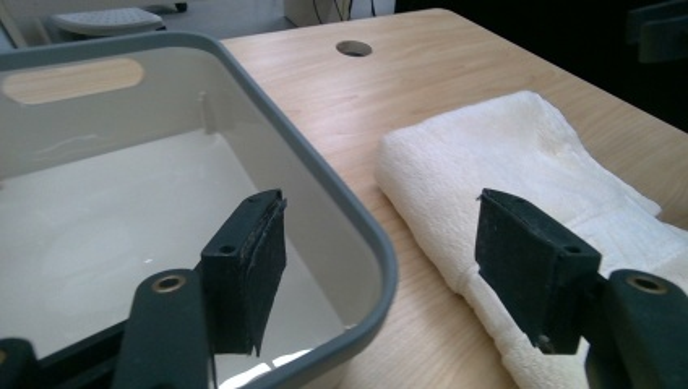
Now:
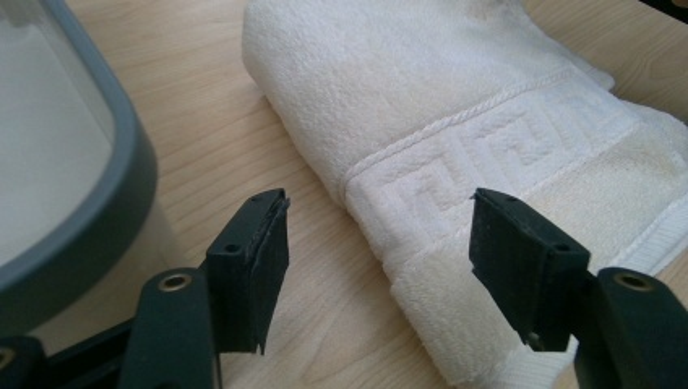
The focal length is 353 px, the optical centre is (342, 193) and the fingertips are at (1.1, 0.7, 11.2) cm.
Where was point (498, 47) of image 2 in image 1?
[568, 179]
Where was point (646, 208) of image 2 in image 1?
out of view
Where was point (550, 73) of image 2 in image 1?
[610, 202]
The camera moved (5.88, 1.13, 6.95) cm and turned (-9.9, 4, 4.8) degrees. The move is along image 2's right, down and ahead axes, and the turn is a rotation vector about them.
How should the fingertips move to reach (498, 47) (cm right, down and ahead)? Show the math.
Same point in image 1: (568, 179)
Lens distortion: small
Corrected for the turn = (568, 179) rotated by (9.9, -4, -4.8) degrees = (536, 101)
Shift in y = 101 - 47 = 54 px
Pixels from centre = 101 - 193 = -92 px
Depth = (focal length * move down - pixels from centre * move ahead) / shift = (353 * 1.13 - (-92) * 6.95) / 54 = (398.89 - (-639.4)) / 54 = 1038.29 / 54 = 19.2 cm
Right of the camera ≈ 8.7 cm
Down from the camera ≈ -8.1 cm
Offset = (right, down, depth) - fingertips = (8.7, -8.1, 19.2) - (1.1, 0.7, 11.2) = (7.6, -8.8, 8.0) cm
Would closing now pinch that exact spot? no
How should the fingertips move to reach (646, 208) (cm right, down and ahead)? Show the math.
Same point in image 1: out of view, so can't triangulate
Estimated depth ≈ 15.8 cm
Right of the camera ≈ 13.8 cm
Down from the camera ≈ 0.7 cm
Offset = (right, down, depth) - fingertips = (13.8, 0.7, 15.8) - (1.1, 0.7, 11.2) = (12.7, 0.0, 4.6) cm
Would closing now pinch that exact spot? no
